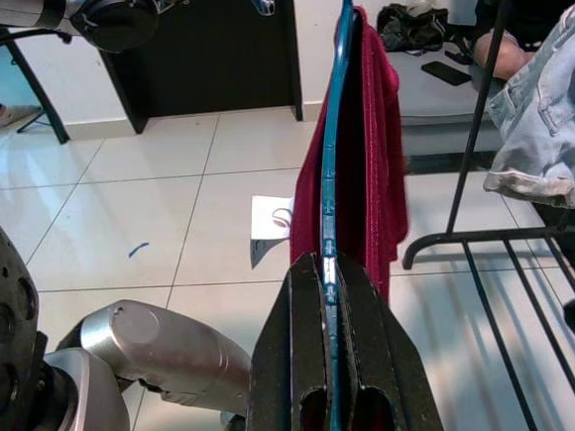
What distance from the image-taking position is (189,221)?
1.32 meters

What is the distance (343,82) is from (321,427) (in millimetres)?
108

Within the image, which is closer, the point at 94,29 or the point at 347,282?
the point at 347,282

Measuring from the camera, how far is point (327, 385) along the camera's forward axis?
0.216 feet

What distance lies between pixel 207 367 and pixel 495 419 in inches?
26.54

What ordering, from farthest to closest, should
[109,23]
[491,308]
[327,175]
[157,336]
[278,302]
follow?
[491,308]
[157,336]
[109,23]
[327,175]
[278,302]

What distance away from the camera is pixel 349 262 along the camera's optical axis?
9.6 cm

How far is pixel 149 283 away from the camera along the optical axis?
45.71 inches

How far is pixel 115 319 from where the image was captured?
0.42 meters

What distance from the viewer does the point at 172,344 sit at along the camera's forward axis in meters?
0.45

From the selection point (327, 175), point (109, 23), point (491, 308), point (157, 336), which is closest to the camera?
point (327, 175)

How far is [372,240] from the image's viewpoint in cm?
12.4

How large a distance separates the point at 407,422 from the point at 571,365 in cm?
105.4

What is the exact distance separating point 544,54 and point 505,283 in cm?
71.9

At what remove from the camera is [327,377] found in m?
0.07

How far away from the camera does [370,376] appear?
0.07 m

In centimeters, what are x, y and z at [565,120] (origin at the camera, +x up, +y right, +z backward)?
(11.5, 33.6, -47.7)

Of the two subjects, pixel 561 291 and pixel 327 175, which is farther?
pixel 561 291

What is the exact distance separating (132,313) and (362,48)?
0.39m

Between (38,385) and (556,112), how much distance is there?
0.59 m

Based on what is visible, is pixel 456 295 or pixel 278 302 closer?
pixel 278 302

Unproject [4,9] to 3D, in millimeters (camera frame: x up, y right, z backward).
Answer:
(152, -208, -294)

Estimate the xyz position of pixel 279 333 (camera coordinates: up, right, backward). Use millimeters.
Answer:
(-22, -2, -77)
